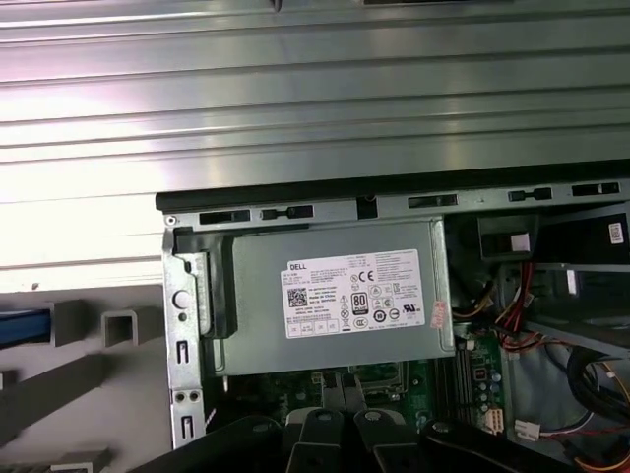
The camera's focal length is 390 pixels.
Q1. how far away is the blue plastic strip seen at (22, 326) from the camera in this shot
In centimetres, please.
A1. 29.7 centimetres

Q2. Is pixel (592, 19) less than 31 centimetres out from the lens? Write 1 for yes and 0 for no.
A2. 0

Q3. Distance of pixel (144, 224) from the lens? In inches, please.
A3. 14.7 inches

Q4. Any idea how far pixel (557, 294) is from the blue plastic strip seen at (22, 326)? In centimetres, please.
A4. 45.9 centimetres

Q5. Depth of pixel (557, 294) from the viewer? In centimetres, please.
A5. 36.3 centimetres

